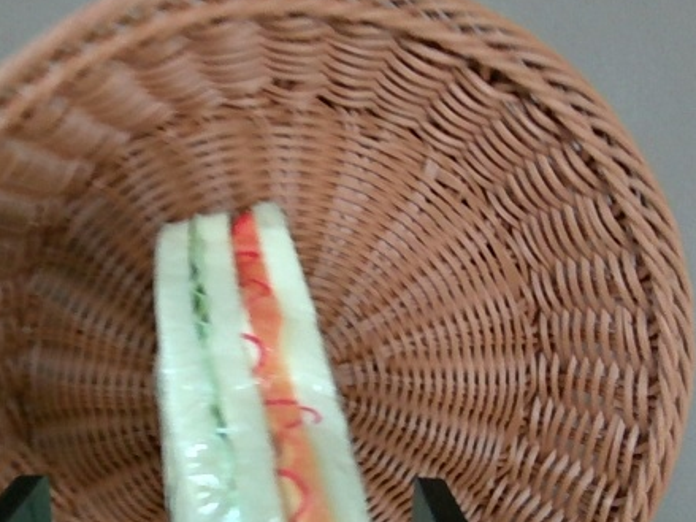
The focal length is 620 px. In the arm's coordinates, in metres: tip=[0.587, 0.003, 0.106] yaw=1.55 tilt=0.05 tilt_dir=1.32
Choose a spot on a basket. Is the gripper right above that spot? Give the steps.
Basket: pixel (487, 238)
Where the gripper would land: (236, 479)
Offset right in the image ≈ 0.103 m
Offset up in the image ≈ 0.056 m
Image right, in the arm's axes = (cos(yaw), sin(yaw)) = (cos(1.55), sin(1.55)) = (0.021, 1.000)
Image up, in the arm's axes = (-sin(yaw), cos(yaw)) = (-1.000, 0.021)
Move = offset right · image right + offset up · image up = 0.103 · (0.021, 1.000) + 0.056 · (-1.000, 0.021) = (-0.054, 0.104) m
Goal = tip + move = (0.587, 0.003) + (-0.054, 0.104) = (0.533, 0.107) m
Length of the move = √((-0.054)² + 0.104²) = 0.117 m
Lined up (within 0.02 m)? 0.117 ≥ 0.02, so no
